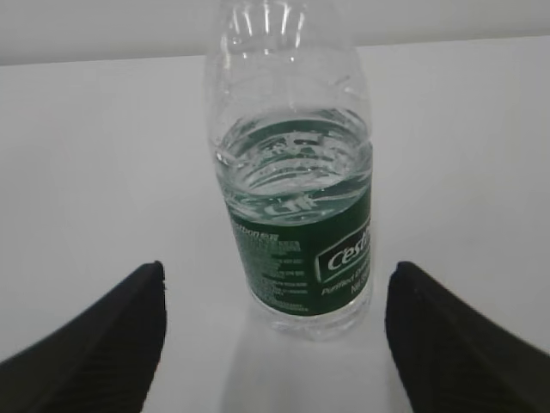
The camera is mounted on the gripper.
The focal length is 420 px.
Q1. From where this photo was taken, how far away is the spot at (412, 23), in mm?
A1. 432mm

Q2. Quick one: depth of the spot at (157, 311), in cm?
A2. 11.2cm

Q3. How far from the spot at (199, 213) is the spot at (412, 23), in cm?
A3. 30.6cm

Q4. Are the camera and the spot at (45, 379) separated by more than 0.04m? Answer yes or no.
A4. yes

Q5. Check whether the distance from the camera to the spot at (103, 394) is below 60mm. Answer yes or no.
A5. no

